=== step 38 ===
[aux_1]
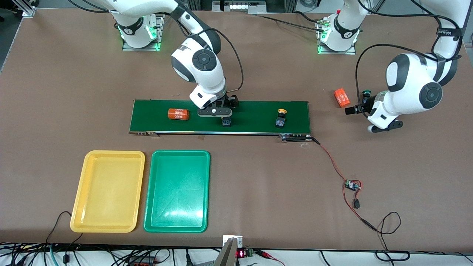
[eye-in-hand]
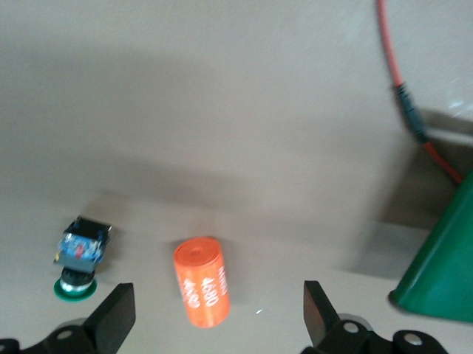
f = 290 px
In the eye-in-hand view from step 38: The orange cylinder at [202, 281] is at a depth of 0.267 m.
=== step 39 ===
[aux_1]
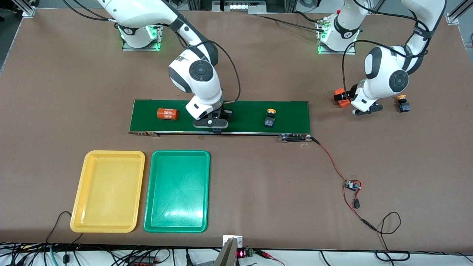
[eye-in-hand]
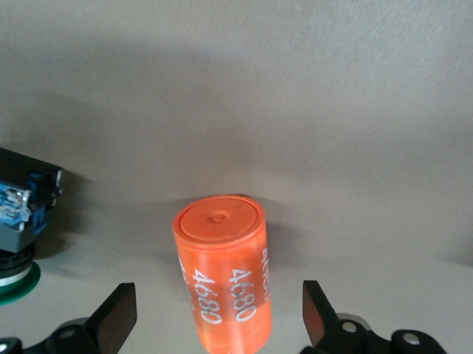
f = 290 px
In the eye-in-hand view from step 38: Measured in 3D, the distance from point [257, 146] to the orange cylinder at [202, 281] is 0.135 m.
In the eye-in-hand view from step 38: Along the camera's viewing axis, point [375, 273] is 0.324 m out.
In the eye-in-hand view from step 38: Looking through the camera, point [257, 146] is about 0.255 m away.
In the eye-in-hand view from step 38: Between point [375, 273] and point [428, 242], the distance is 0.101 m.
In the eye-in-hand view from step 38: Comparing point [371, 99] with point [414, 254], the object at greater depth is point [414, 254].
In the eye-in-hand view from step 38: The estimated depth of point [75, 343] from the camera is 0.098 m.
